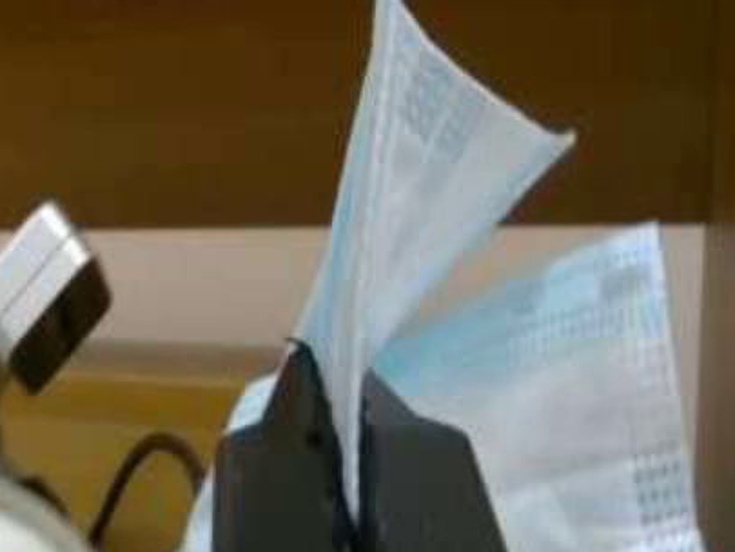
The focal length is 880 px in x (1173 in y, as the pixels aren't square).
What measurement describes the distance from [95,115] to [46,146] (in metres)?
0.052

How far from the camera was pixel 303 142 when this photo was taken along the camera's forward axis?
724 millimetres

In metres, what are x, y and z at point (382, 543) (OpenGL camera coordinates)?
(0.002, -0.025, -0.108)

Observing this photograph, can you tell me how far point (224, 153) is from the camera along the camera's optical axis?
0.738m

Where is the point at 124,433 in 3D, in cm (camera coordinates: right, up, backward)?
(-11.6, -5.6, -40.4)

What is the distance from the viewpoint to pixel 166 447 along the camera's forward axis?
1.321ft

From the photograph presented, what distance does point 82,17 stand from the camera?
0.747m

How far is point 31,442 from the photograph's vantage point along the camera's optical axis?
40.4 cm

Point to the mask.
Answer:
(554, 391)

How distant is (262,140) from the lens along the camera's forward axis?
2.396 feet

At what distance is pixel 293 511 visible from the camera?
4.48 inches

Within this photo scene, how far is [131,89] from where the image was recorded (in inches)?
29.37
